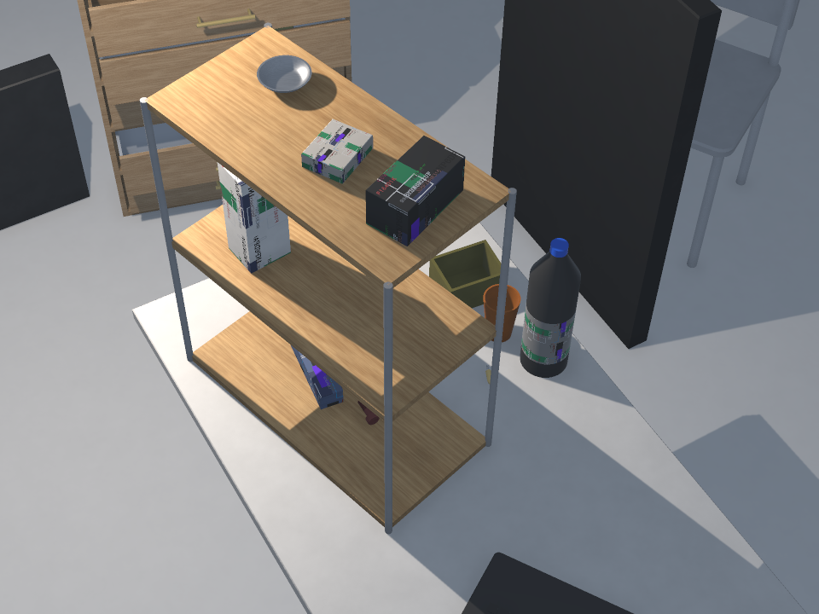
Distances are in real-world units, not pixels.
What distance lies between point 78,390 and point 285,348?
1.277m

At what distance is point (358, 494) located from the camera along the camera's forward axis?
2.348 meters

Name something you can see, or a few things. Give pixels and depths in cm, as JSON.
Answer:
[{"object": "box", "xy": [252, 223], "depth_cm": 217.3}]

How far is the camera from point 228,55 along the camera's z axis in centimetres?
212.8

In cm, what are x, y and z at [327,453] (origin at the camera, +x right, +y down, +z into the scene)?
(-14.2, 25.2, 240.0)

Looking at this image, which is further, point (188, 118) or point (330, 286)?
point (330, 286)

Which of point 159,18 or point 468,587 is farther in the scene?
point 159,18

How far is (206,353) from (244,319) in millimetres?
102

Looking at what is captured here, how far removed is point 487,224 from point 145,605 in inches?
58.48

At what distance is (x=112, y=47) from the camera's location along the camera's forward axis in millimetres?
3446

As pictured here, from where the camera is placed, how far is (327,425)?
95.93 inches

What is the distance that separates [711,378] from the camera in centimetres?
369.0

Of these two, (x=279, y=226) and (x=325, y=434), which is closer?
(x=279, y=226)

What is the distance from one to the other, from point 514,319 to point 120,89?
4.922ft

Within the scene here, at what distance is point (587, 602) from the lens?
222.6cm

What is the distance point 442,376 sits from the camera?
212.8 cm

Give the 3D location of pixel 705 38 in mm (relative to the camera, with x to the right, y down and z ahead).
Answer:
(628, -568, 2948)

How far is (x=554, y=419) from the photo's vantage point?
2.467 metres
